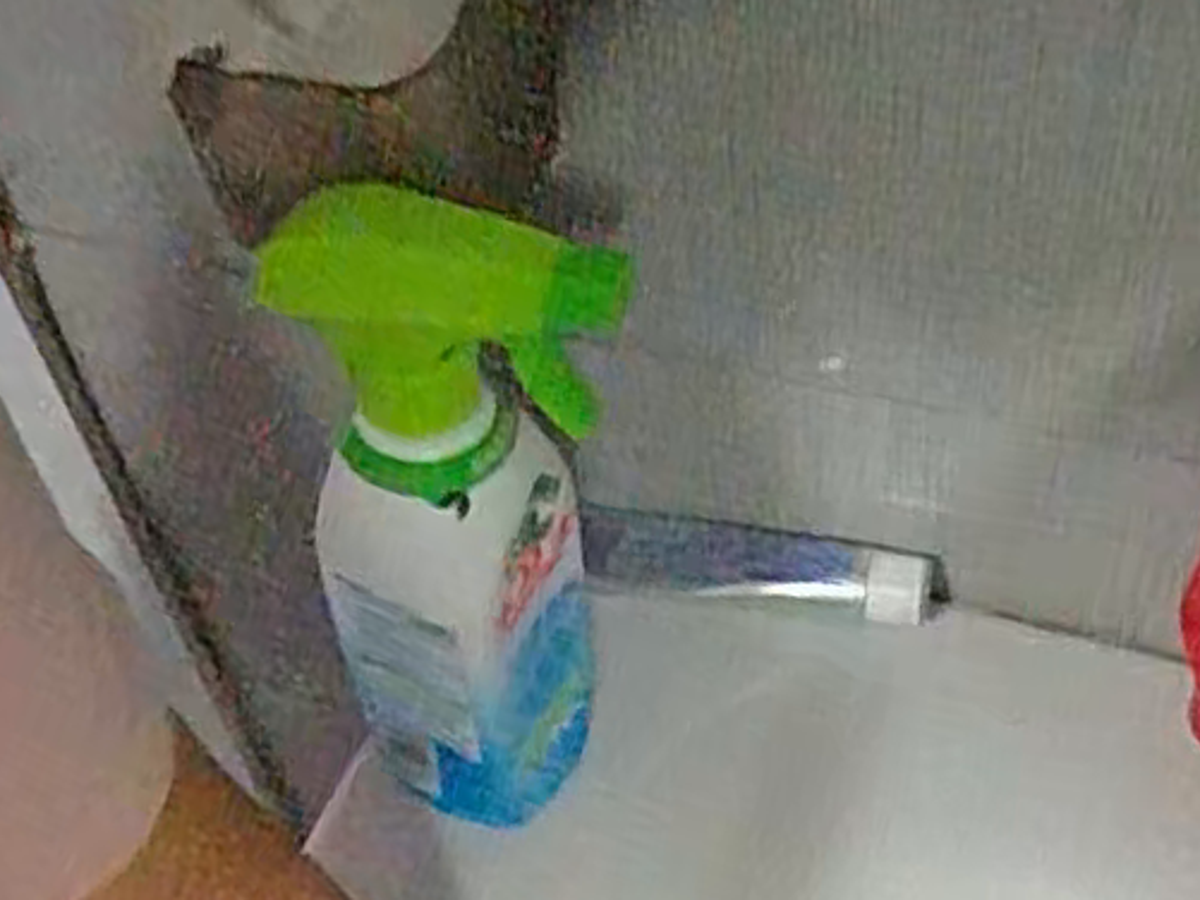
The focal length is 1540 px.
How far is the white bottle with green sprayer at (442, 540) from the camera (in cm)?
43.8
